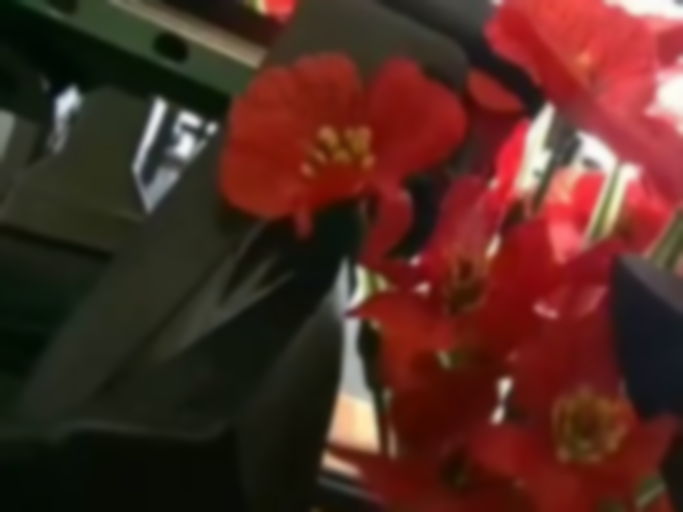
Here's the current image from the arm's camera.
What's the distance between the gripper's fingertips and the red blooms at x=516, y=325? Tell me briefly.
roughly 1.5 centimeters

